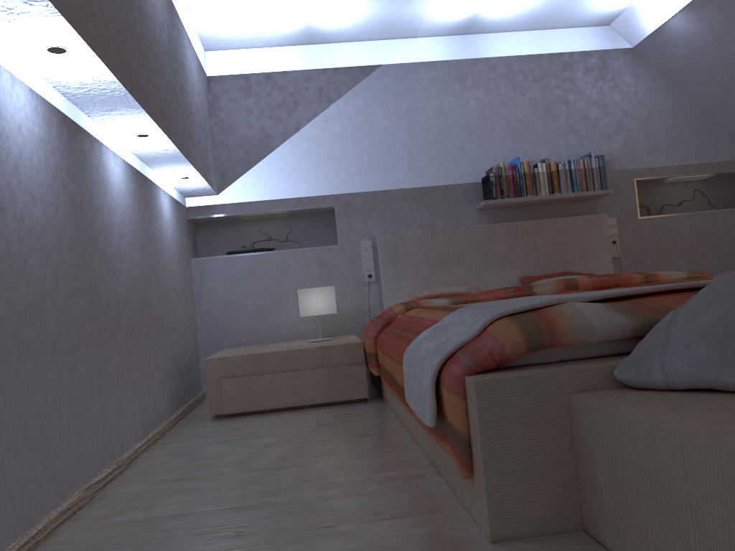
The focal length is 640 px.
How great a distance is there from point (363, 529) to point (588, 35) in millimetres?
4240

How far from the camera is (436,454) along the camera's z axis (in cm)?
200

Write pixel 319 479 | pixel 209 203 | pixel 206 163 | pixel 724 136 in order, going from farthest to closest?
pixel 724 136, pixel 209 203, pixel 206 163, pixel 319 479

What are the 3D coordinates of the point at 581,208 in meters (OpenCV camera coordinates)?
(1.55, -0.49, 4.60)

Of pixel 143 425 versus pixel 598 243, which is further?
pixel 598 243

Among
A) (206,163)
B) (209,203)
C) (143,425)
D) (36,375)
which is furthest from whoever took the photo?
(209,203)

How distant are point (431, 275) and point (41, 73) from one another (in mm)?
2865

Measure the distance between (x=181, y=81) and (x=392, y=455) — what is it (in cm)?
227

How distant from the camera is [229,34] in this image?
418 cm

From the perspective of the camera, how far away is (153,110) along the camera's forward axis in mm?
2626

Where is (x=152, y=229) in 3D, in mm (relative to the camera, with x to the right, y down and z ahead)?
(-1128, -243, 3339)

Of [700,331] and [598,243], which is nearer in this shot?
[700,331]

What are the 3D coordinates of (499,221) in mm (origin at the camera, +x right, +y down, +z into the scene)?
(947, -387, 4550)

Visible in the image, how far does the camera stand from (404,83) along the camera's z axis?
453 centimetres

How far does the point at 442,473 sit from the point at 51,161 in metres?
1.59

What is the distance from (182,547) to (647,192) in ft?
14.8

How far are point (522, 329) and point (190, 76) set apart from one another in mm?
2864

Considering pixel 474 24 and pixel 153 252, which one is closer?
pixel 153 252

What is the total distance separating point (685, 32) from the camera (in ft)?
13.8

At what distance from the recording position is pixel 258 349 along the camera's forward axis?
3.72m

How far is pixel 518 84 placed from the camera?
15.1ft

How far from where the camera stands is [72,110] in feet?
7.57

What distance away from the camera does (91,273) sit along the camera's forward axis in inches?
92.1
